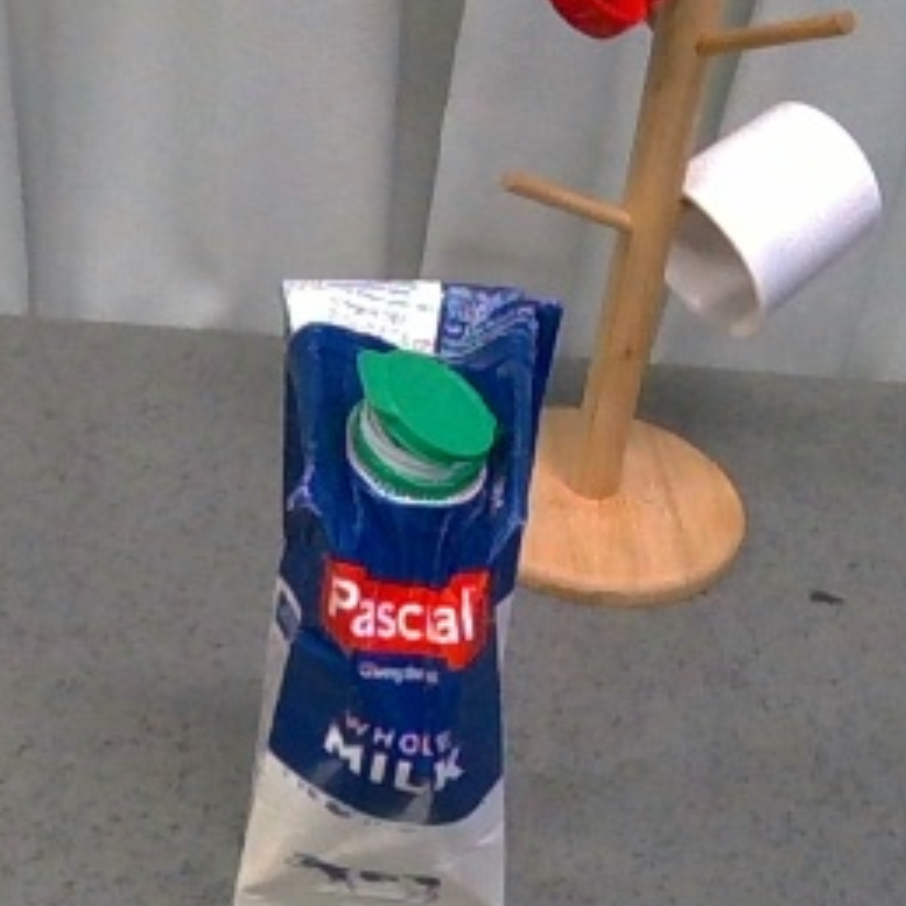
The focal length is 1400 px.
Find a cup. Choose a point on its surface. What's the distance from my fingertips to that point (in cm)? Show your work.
Where the fingertips would meet: at (422, 764), depth ~ 10.2 cm
Cup: at (778, 201), depth ~ 51.8 cm
Forward = object depth - fingertip depth = 51.8 - 10.2 = 41.6 cm
Right of the fingertips ~ 16.9 cm
Down from the fingertips ~ -12.1 cm
Straight-line distance = sqrt(forward**2 + right**2 + down**2) = sqrt(41.6**2 + 16.9**2 + (-12.1)**2) = 46.5 cm
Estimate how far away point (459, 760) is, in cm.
31.0
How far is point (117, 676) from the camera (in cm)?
50.5
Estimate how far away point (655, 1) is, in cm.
44.1
